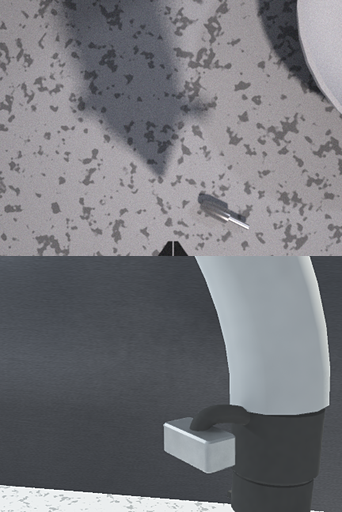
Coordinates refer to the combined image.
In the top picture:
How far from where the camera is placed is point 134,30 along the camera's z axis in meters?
0.199

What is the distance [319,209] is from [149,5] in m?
0.205

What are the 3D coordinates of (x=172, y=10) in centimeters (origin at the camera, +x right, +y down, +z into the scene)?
(0.1, -9.1, 19.7)

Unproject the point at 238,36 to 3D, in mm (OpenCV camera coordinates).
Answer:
(52, -70, 194)

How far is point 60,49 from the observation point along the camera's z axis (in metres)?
0.204

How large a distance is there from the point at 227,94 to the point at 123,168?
0.100 m

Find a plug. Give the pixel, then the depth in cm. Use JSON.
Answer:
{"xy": [220, 213], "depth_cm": 18.9}

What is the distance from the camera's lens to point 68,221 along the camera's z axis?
0.208 metres

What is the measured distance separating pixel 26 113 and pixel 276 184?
206mm

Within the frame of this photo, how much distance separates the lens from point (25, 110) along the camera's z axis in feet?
0.680

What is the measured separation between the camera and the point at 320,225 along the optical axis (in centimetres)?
19.5

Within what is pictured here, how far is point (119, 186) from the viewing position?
20.4cm

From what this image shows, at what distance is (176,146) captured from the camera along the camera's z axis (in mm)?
200

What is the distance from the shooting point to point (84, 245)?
20.8 cm

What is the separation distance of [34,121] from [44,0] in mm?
97
